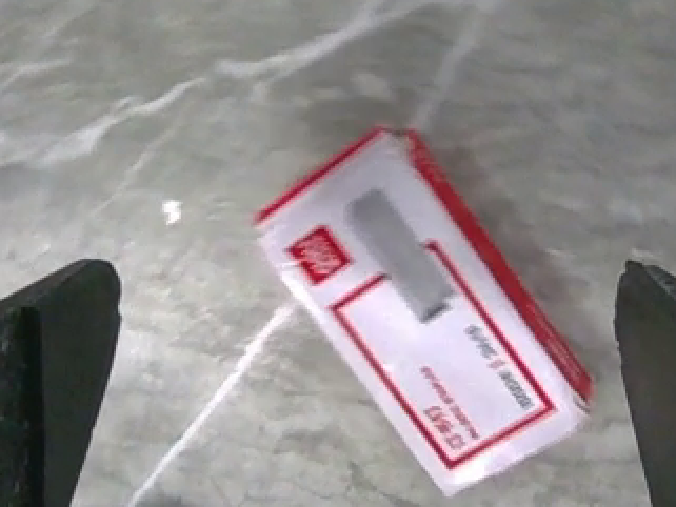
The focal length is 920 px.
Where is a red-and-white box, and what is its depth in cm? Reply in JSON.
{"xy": [405, 285], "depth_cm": 18.6}
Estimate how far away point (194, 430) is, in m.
0.217
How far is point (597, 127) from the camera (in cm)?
18.8
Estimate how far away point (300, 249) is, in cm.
18.8
